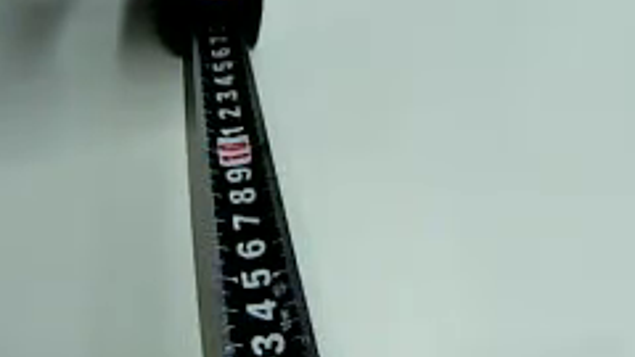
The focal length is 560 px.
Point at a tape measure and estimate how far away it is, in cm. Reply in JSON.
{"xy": [260, 334], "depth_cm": 12.8}
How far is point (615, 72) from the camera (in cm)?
24.3
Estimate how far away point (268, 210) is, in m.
0.160
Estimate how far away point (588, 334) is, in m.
0.146
